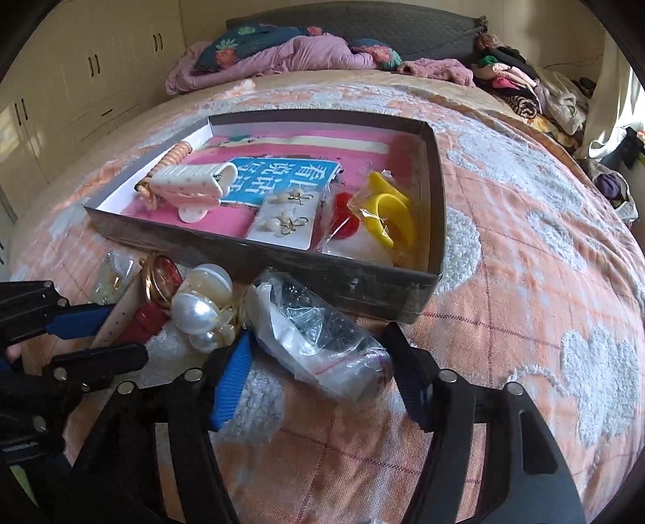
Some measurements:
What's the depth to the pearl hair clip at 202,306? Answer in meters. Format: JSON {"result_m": 0.095}
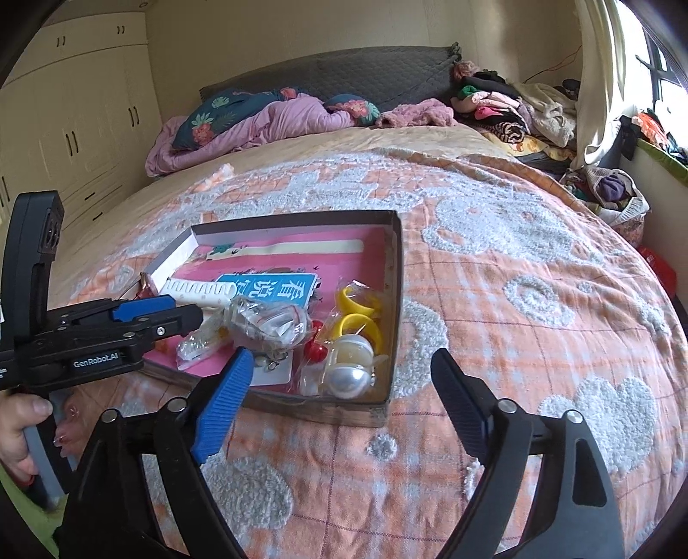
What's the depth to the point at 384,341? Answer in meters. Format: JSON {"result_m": 0.178}
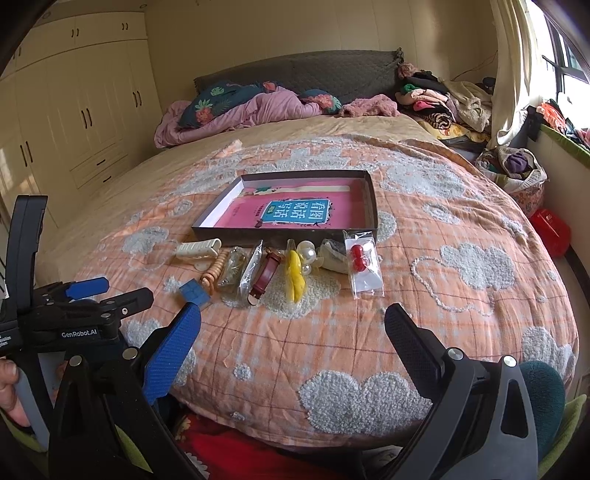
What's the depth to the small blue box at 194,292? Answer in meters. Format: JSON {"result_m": 0.279}
